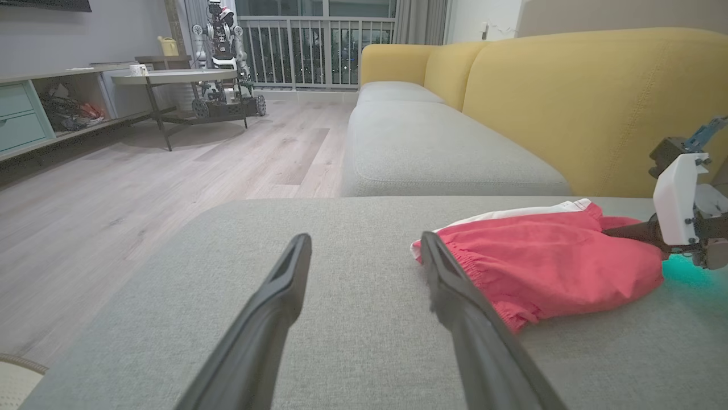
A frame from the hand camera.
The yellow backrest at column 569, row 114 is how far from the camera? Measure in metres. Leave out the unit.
0.738
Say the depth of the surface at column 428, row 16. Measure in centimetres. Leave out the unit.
320.7
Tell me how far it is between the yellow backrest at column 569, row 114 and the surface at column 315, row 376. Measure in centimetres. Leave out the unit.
89.0
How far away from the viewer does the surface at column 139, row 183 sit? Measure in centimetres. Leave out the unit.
141.5
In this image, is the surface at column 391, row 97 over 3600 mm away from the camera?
no
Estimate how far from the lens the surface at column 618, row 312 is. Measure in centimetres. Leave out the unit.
25.4
